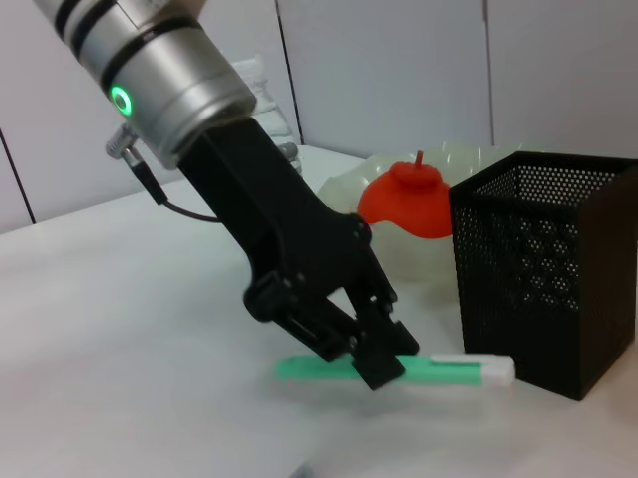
A string stretched from the fruit plate at column 407, row 256 to the orange at column 407, row 194 would measure 0.070 m.
The nearer to the camera, of the surface at column 32, row 31 and the surface at column 330, row 460, is the surface at column 330, row 460.
The estimated depth of the fruit plate at column 407, row 256 from the camera is 0.447 m.
The orange at column 407, row 194 is at a depth of 0.496 m.
